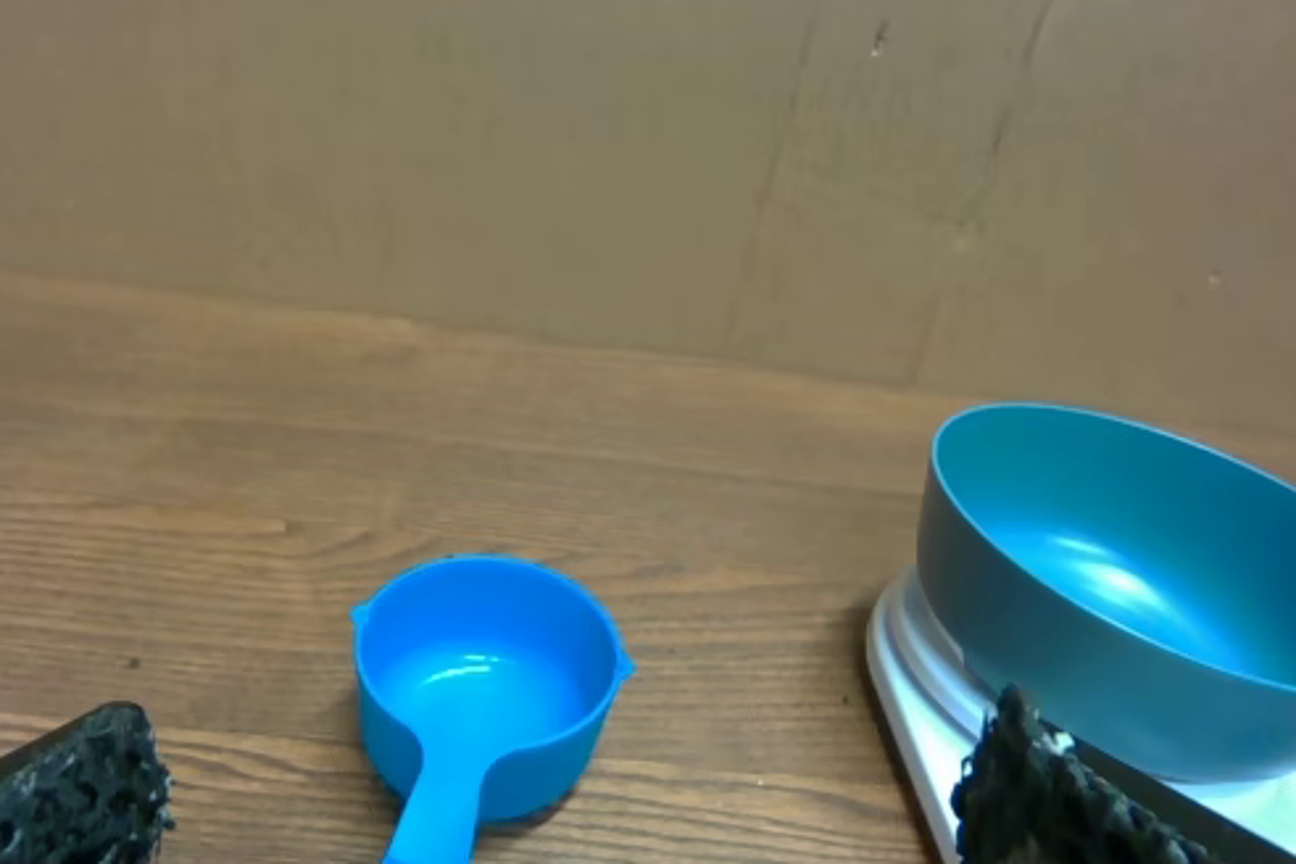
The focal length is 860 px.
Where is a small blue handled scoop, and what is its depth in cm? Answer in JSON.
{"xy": [480, 704], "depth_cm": 30.6}
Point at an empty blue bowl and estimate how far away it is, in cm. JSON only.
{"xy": [1173, 594], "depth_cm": 36.1}
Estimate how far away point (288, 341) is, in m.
0.552
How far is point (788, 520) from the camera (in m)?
0.460
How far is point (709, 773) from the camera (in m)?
0.305
